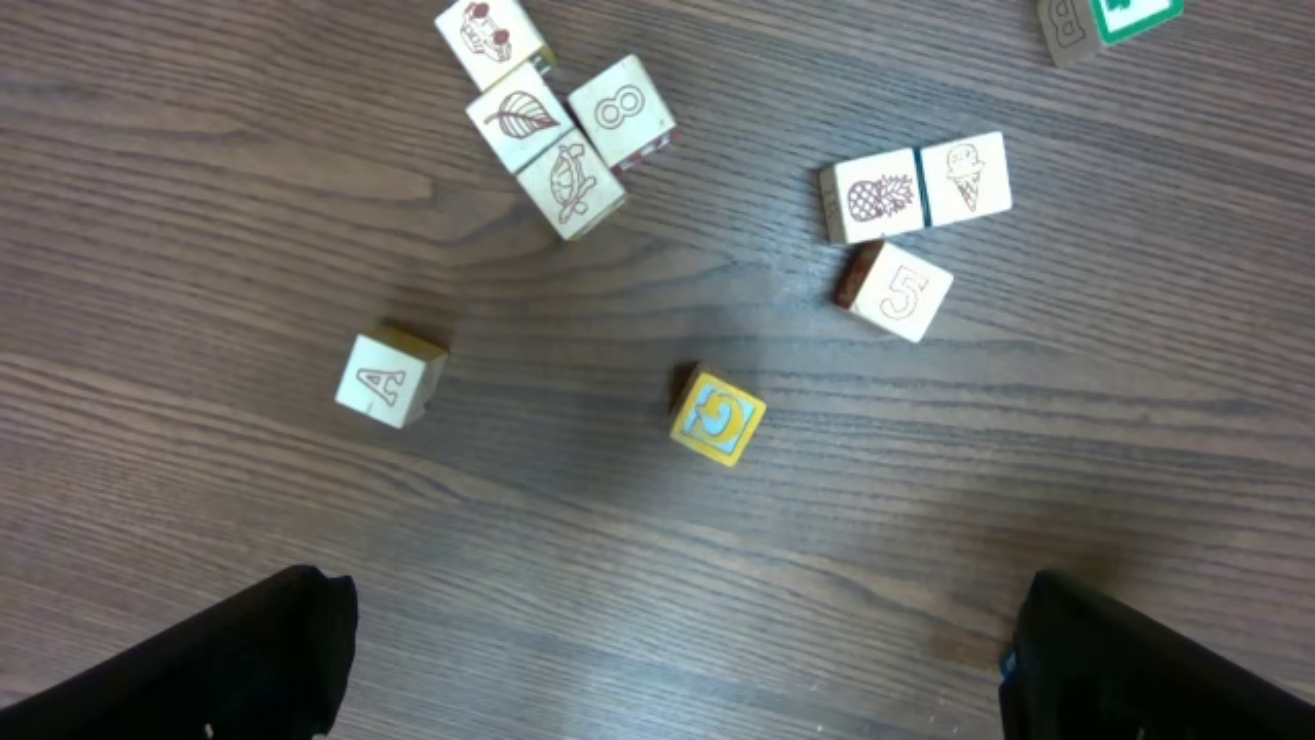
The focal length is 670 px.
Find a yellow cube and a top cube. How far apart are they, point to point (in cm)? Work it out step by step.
Yellow cube: at (720, 412), depth ~ 26.5 cm
Top cube: at (485, 44), depth ~ 24.3 cm
Difference in the image plane ~ 16.2 cm
Depth difference = 26.5 - 24.3 = 2.2 cm
Total distance = sqrt(difference in the image plane**2 + depth difference**2) = sqrt(16.2**2 + 2.2**2) = 16.3 cm
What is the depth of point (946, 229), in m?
0.279
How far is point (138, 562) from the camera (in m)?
0.317
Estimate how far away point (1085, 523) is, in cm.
30.0
